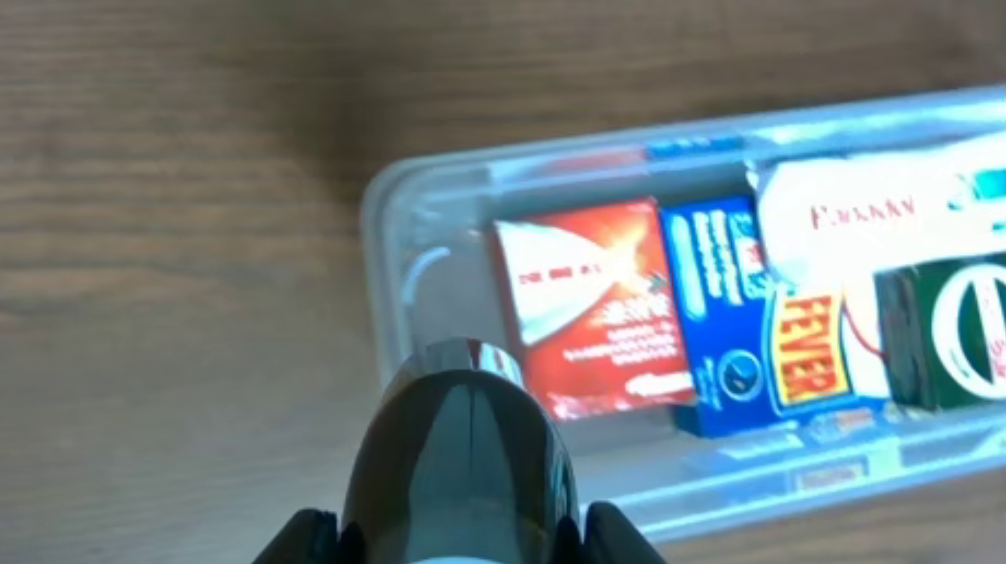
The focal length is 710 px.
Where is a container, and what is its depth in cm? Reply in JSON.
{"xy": [692, 486], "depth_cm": 32.7}
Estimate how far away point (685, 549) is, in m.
0.326
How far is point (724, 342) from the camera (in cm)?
30.5
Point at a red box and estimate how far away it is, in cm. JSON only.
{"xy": [591, 294], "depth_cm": 28.8}
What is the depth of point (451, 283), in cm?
32.3
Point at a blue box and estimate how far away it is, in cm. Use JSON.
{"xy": [786, 357], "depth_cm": 30.9}
